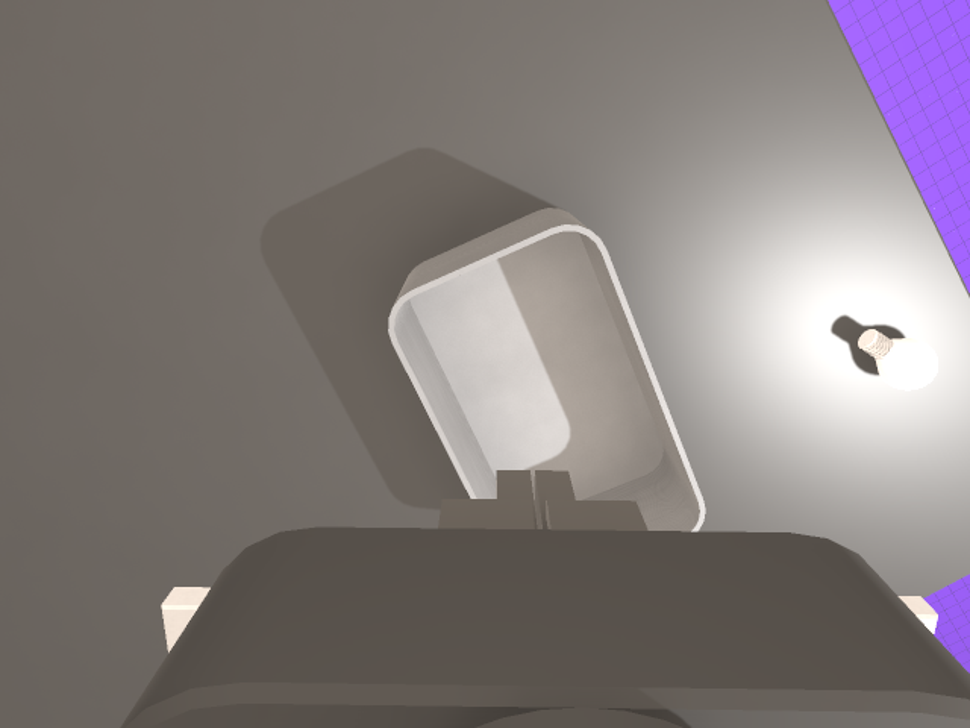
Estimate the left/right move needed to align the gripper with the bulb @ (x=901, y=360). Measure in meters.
Around 0.199 m to the right.
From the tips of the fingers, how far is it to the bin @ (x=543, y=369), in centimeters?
I estimate 21.2 cm.
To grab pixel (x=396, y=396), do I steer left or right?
I'd say left.
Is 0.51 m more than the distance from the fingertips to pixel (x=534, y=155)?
yes
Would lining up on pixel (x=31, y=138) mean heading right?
no
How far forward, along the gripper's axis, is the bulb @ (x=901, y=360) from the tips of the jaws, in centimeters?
About 19.3 cm.
